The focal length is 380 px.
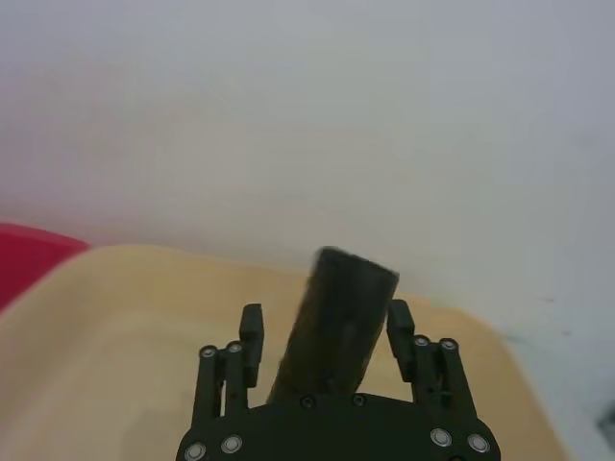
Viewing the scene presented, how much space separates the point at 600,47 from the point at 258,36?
249mm

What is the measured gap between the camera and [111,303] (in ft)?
1.001

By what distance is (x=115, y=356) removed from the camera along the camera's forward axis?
296 mm

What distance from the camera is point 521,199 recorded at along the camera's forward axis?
1.074 ft

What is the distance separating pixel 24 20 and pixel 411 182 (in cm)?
34.5

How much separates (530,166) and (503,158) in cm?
2.4

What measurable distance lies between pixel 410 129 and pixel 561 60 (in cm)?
11.6

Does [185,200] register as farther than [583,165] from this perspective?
Yes

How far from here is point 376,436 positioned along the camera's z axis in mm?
97

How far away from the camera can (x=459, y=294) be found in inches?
14.96

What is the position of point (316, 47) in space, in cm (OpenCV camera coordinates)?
(0.6, -14.2, 29.2)

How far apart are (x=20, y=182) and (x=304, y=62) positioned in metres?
0.307

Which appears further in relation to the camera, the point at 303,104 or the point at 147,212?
the point at 147,212

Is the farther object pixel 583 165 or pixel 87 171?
pixel 87 171

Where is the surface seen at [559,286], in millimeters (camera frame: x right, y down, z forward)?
(243, 54, 362)

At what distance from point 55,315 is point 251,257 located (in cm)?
18.0

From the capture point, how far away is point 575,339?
391 mm

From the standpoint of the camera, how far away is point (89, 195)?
0.374 meters

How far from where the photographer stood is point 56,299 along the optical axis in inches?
9.77

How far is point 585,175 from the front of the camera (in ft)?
1.016

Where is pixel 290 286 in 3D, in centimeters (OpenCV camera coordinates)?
(-1.6, 4.7, 31.5)
